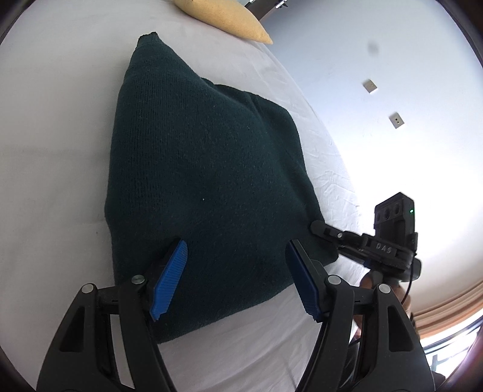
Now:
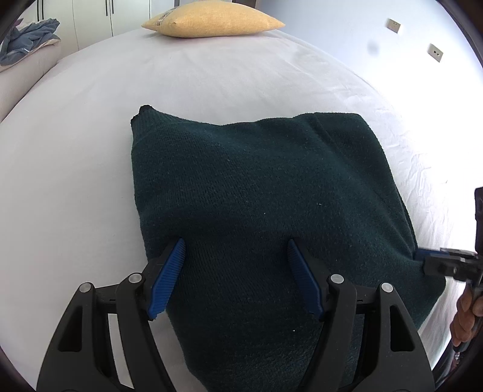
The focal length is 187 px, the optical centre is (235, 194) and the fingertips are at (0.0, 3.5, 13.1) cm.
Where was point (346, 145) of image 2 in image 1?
[271, 120]
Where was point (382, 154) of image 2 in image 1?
[296, 138]
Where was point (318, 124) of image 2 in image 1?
[256, 100]
